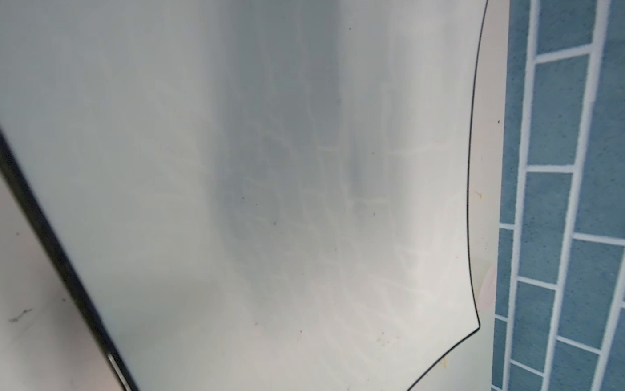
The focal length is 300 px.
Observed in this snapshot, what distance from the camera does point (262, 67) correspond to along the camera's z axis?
134 millimetres

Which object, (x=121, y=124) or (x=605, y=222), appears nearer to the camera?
(x=121, y=124)

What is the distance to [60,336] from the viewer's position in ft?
0.278

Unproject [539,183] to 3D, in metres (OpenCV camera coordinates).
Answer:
(0.220, -0.007, 0.335)

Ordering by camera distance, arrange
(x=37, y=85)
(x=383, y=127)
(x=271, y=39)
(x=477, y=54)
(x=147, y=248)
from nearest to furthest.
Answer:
(x=37, y=85) < (x=147, y=248) < (x=271, y=39) < (x=383, y=127) < (x=477, y=54)

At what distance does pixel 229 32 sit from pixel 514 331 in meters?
0.456

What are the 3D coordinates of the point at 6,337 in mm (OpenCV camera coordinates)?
(-94, 40, 75)

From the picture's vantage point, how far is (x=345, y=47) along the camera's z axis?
0.167 meters

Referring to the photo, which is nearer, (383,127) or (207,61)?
(207,61)

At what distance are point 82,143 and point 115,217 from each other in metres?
0.024

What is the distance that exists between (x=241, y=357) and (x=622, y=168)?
0.340 m

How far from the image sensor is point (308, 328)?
16.4 cm

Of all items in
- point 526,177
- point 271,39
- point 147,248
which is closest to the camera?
point 147,248

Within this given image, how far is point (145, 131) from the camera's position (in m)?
0.103

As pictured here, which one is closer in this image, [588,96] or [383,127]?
[383,127]

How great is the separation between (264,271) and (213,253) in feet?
0.096

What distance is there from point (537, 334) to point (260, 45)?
17.27 inches

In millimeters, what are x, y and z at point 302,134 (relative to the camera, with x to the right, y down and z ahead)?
(-6, -26, 152)

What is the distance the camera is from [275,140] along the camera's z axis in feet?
0.463

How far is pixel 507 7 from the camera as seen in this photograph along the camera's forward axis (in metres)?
0.284

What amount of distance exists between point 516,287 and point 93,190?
0.438 metres

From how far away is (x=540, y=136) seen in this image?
1.062ft

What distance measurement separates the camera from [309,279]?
0.162 m
